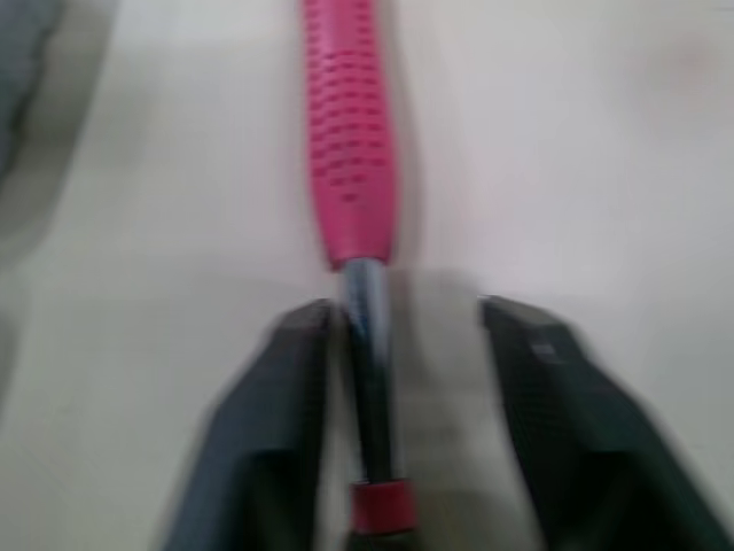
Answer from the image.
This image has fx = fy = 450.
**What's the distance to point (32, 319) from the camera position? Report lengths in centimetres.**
10.2

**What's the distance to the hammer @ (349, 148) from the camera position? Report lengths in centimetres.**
9.7

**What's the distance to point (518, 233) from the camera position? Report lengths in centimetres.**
10.2

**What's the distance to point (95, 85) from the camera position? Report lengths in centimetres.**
12.1

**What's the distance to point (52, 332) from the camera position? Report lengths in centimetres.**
10.1

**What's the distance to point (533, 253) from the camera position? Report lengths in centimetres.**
10.0

